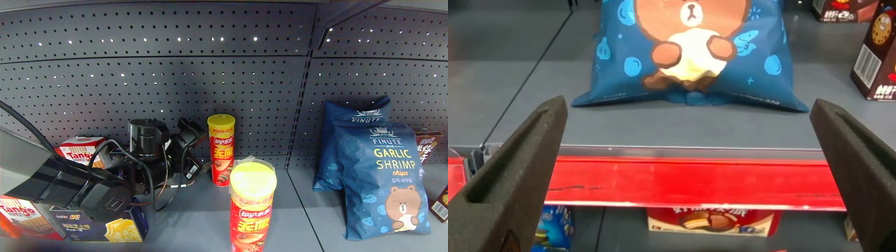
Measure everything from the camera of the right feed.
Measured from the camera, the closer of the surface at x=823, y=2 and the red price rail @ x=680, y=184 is the red price rail @ x=680, y=184.
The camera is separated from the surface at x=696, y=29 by 23.7 cm.
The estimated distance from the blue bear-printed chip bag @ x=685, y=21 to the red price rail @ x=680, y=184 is 12.3 cm.
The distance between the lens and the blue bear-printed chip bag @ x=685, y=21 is 23.6 cm.
